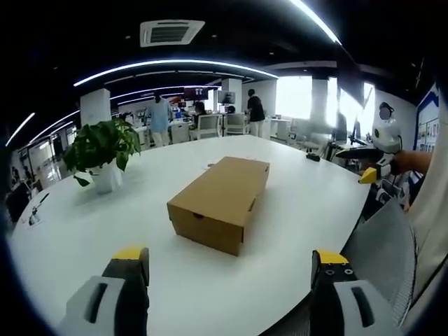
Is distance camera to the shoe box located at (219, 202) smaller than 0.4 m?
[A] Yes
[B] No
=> A
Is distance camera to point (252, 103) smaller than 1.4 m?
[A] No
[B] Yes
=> A
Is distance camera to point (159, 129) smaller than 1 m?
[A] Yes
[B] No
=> B
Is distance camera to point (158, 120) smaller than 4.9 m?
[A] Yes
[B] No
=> A
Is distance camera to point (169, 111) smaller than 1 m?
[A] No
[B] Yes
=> A
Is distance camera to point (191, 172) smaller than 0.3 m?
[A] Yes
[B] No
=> B
